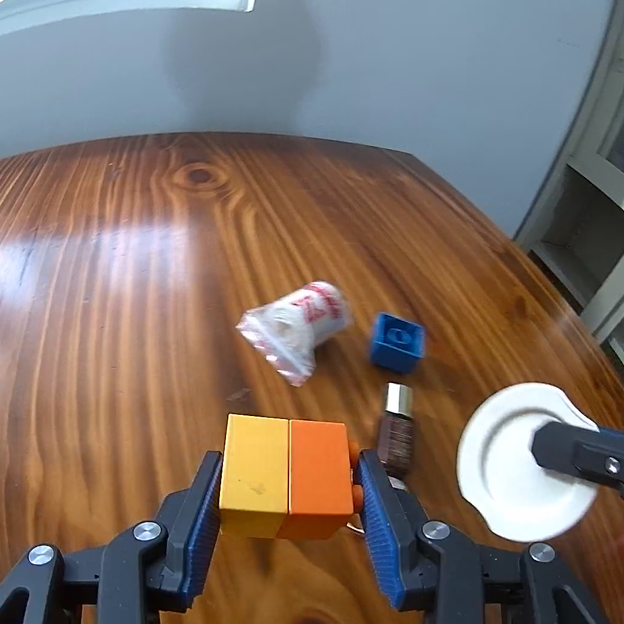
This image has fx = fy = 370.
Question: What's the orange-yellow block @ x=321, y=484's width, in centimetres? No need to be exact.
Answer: Looks like 2cm.

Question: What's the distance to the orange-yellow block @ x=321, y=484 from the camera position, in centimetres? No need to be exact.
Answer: Depth: 10cm.

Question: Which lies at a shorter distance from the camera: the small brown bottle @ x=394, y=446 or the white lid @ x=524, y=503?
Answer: The white lid, I think.

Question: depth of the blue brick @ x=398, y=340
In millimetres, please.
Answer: 249mm, roughly.

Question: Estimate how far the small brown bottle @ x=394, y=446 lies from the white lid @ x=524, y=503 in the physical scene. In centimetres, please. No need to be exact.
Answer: Roughly 8cm.

